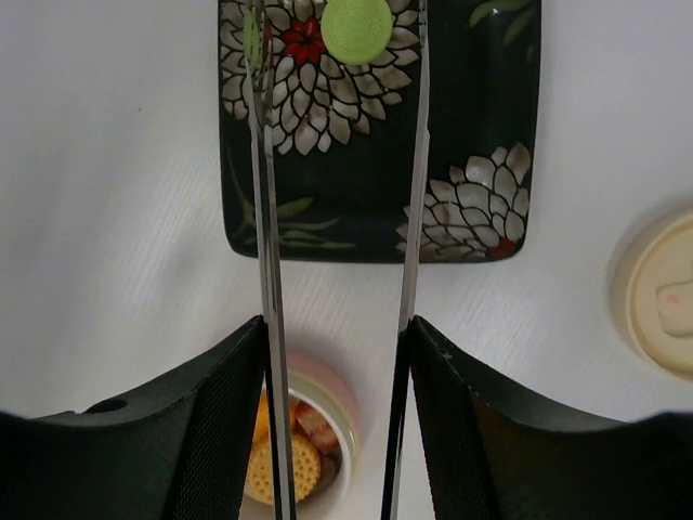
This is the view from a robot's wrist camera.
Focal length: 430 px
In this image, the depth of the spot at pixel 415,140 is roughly 27.4 centimetres.
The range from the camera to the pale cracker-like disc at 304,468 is 27.3 centimetres.
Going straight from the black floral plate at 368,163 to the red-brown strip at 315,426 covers 17.6 centimetres.
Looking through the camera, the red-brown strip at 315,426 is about 27.7 centimetres away.
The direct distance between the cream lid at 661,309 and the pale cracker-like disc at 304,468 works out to 25.6 centimetres.
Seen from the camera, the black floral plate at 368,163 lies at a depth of 27.8 centimetres.
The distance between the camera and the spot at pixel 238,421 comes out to 10.4 centimetres.
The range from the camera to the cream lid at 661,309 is 27.7 centimetres.
